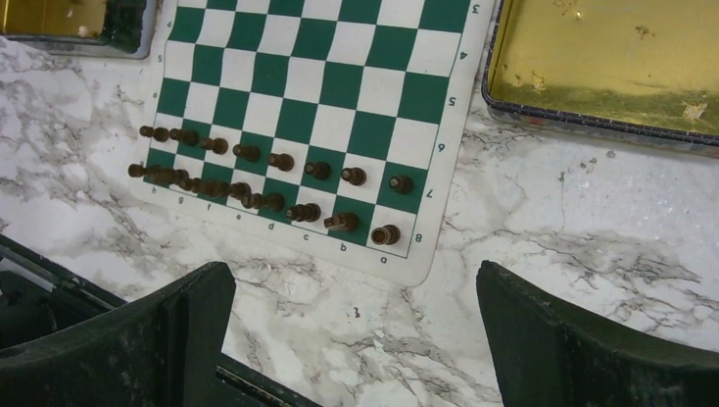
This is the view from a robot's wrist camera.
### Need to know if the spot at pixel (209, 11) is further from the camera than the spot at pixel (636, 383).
yes

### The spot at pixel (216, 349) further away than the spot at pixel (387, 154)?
no

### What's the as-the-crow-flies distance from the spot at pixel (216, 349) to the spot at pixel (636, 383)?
about 11.4 centimetres

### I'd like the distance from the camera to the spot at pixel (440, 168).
about 34.0 centimetres

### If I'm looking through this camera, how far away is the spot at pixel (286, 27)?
about 39.4 centimetres

